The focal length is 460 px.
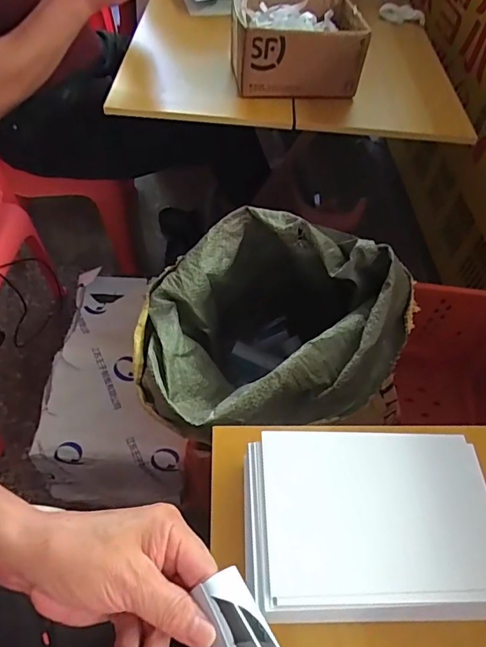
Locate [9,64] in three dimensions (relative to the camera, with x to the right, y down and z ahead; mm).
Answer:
(-379, -421, 746)

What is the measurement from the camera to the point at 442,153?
1348mm

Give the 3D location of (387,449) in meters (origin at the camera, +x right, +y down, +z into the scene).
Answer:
(0.125, 0.109, 0.393)

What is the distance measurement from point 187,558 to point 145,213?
4.334ft

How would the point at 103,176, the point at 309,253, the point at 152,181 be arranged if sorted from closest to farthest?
1. the point at 309,253
2. the point at 103,176
3. the point at 152,181

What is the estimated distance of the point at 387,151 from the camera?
69.75 inches

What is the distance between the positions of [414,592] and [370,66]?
3.929 feet

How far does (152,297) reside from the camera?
2.041 feet

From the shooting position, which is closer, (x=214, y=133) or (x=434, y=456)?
(x=434, y=456)

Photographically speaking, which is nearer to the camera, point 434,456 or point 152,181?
point 434,456

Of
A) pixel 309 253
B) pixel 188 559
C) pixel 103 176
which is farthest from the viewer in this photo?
pixel 103 176

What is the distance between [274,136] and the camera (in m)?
0.847

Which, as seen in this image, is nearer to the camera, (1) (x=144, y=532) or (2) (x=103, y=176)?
(1) (x=144, y=532)

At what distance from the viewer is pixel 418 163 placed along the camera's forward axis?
1512mm

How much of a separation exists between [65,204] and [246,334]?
0.897 meters

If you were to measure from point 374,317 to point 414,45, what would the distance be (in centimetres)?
89.6

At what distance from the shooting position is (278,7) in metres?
0.767

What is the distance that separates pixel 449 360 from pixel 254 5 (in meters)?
0.831

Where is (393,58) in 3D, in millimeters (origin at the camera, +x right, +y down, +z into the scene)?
(377, -663, 1132)

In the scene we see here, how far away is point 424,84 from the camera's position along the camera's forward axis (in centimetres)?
117.2

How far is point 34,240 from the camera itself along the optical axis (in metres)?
0.997

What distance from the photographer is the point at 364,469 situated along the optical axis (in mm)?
381

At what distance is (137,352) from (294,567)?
0.353m
